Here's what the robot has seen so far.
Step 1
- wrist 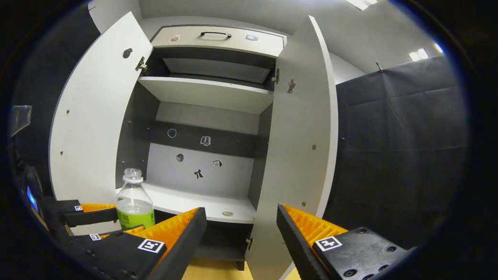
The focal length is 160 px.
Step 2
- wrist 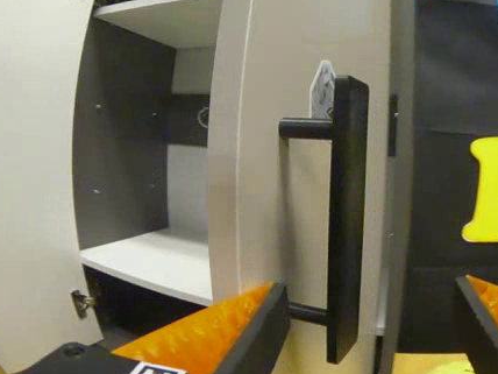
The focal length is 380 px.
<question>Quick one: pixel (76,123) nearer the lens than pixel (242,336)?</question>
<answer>no</answer>
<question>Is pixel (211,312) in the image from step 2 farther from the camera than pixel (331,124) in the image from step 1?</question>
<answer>no</answer>
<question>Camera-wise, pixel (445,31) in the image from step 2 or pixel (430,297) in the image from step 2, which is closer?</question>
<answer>pixel (445,31) in the image from step 2</answer>
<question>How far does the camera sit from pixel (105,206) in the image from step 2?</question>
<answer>about 0.627 m</answer>
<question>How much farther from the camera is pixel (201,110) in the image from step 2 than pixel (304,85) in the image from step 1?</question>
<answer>0.430 m</answer>
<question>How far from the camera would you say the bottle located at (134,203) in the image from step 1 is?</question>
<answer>about 0.196 m</answer>
